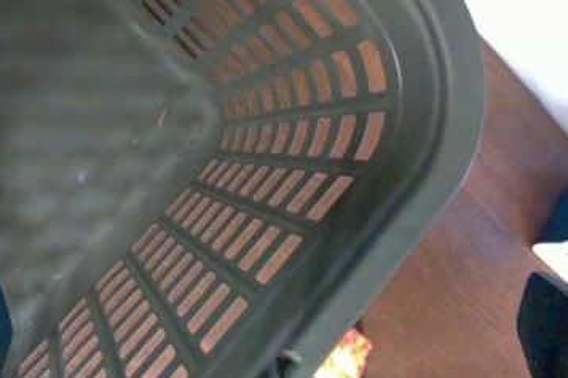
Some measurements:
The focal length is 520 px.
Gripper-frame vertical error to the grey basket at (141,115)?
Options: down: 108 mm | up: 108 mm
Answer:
down: 108 mm
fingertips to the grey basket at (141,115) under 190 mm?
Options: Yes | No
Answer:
No
